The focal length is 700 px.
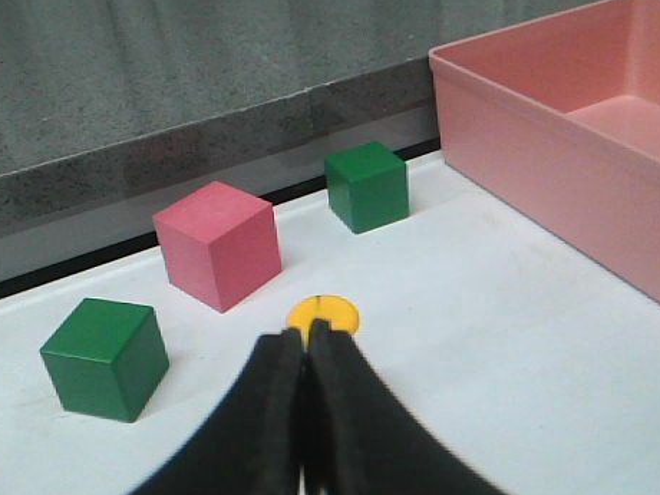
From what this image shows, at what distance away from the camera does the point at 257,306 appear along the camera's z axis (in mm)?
488

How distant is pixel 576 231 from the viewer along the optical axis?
1.618ft

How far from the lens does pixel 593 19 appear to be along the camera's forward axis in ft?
2.074

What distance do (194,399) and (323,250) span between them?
162 mm

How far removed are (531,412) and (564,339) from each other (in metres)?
0.063

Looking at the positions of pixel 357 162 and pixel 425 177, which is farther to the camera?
pixel 425 177

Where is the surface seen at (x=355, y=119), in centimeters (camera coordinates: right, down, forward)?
(2.1, -10.7, 58.5)

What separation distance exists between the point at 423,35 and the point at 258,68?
0.496 ft

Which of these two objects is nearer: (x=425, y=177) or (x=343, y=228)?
(x=343, y=228)

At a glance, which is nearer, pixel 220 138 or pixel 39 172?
pixel 39 172

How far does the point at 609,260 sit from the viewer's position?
474 mm

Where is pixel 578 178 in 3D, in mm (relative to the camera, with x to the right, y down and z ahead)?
(162, -45, 465)

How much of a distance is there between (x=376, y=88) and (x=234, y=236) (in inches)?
7.67

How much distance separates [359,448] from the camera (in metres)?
0.081

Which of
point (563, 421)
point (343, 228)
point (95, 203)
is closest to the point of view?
point (563, 421)

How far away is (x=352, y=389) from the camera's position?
9.8 cm

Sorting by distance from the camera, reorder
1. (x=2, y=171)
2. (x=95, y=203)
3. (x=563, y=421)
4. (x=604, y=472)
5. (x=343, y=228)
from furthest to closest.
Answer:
(x=343, y=228)
(x=95, y=203)
(x=2, y=171)
(x=563, y=421)
(x=604, y=472)

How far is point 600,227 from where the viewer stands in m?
0.467

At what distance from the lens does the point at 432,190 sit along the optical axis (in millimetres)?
590

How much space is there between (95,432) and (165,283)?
0.136 metres

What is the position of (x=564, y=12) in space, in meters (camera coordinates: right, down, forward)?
(0.203, -0.204, 0.614)

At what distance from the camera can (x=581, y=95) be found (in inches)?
26.38

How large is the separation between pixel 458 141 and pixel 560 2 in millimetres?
193
